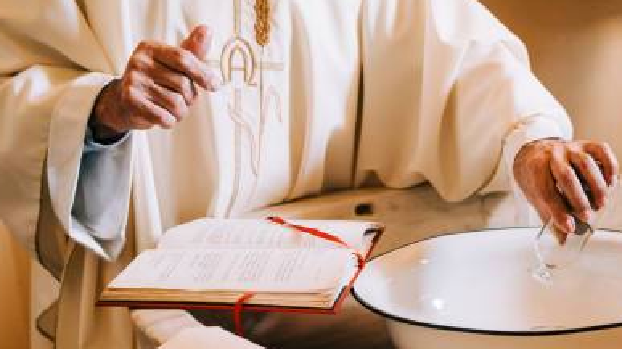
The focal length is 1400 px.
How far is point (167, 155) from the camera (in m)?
1.965
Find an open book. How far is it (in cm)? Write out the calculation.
Pixel: (248, 264)
Edges: (110, 283), (370, 251)
Size in pixels = sqrt((370 - 110)^2 + (283 - 251)^2) = 262 px
Real size: about 32.6 cm
Distance = focal length * real size / size in pixels = 1400 * 32.6 / 262 = 174.2 cm
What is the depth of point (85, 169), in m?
1.821
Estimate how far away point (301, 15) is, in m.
2.037
